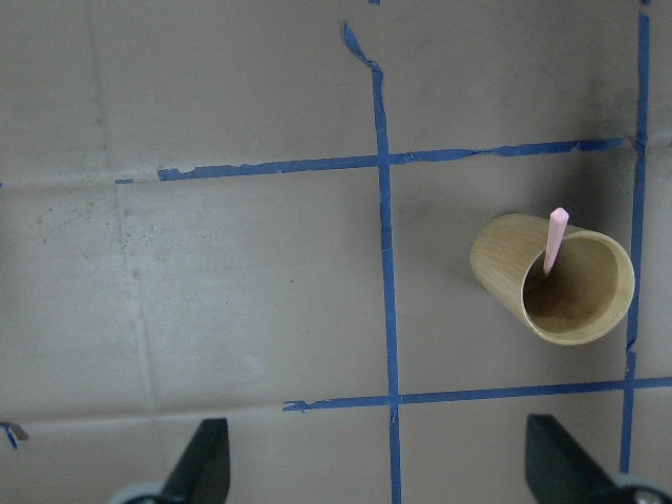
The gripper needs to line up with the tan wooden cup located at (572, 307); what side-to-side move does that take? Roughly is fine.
Right by 7 in.

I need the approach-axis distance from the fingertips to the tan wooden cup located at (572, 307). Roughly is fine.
9 in.

